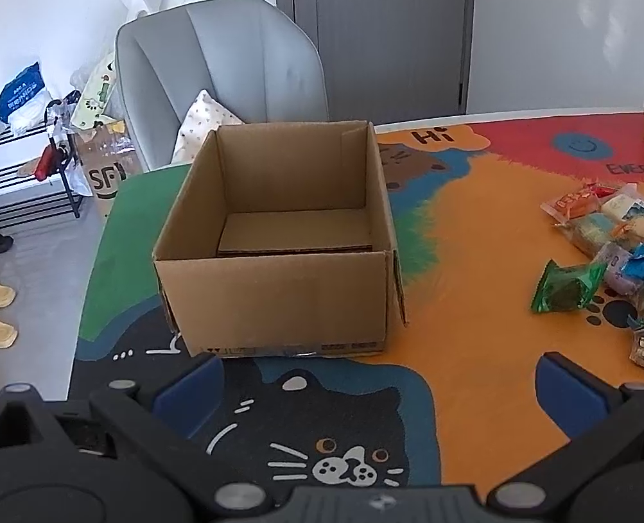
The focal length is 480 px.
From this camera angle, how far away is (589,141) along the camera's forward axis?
0.607 metres

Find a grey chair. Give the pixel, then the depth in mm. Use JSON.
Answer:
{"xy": [221, 76], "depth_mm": 965}

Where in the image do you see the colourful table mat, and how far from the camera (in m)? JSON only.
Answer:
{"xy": [463, 338], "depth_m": 0.353}

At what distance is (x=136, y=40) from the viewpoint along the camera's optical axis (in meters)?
0.814

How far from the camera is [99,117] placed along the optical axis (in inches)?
61.06

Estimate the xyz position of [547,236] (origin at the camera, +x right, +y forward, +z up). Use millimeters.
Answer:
(225, 441, 24)

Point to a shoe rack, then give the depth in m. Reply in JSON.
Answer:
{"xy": [9, 180], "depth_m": 1.906}

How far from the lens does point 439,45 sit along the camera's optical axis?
1975 mm

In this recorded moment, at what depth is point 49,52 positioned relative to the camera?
5.442 feet

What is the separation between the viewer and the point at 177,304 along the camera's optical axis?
1.010ft

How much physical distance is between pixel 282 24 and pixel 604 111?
0.695 meters

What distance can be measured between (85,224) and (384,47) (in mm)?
1518

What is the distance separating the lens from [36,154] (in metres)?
1.857

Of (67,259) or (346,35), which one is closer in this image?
(67,259)

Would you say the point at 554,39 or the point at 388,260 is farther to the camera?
the point at 554,39

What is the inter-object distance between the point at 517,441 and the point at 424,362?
92 mm

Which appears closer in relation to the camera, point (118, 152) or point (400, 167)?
point (400, 167)

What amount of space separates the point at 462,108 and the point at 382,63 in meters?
0.485

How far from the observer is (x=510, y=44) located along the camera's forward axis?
1648 millimetres

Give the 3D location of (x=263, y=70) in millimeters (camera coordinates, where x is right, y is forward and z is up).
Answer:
(-138, 1002, 421)
